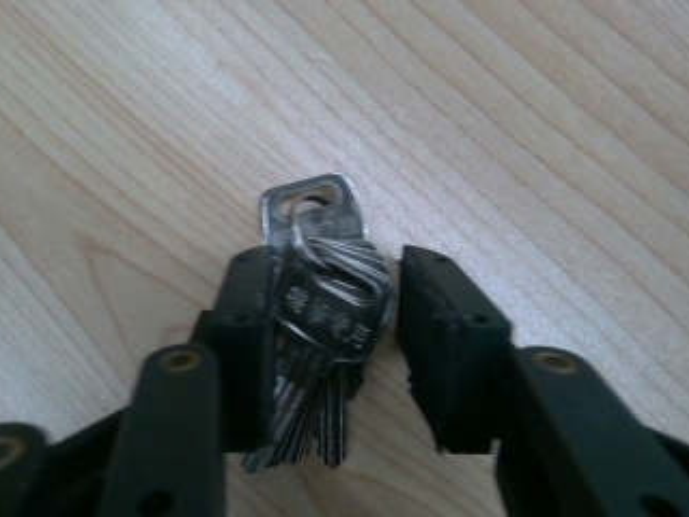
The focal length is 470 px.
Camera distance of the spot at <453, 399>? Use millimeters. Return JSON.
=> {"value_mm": 75}
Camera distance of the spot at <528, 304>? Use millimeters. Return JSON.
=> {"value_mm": 116}
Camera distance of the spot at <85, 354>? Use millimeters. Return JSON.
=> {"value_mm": 105}
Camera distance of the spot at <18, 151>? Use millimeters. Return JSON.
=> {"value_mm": 109}
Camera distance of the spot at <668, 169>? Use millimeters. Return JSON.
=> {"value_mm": 123}
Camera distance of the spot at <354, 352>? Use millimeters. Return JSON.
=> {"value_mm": 88}
